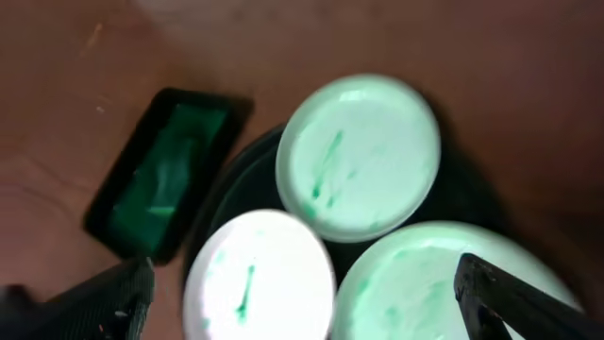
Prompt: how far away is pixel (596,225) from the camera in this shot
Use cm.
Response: Depth: 24.8 cm.

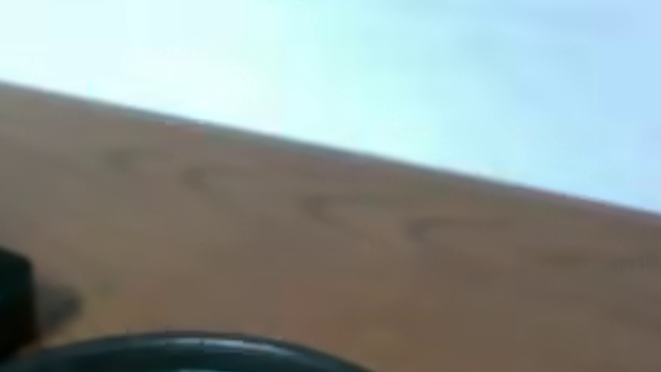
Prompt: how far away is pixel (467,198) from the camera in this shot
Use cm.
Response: Depth: 61.5 cm.

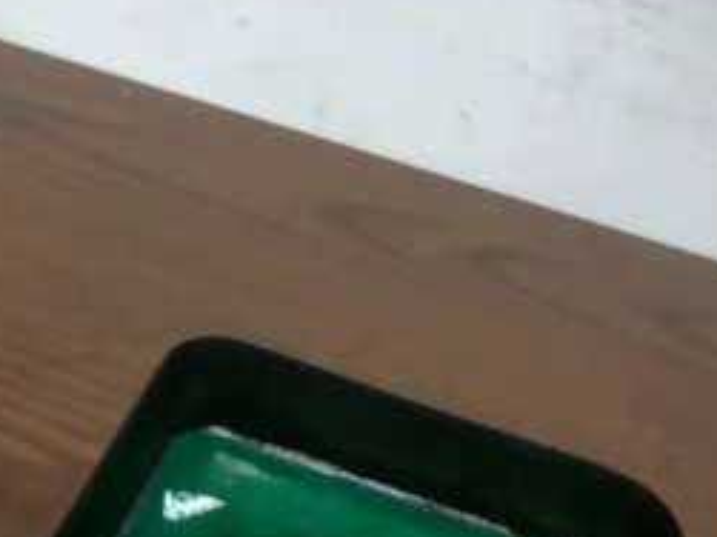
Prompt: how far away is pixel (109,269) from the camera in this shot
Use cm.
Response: Depth: 42.6 cm.

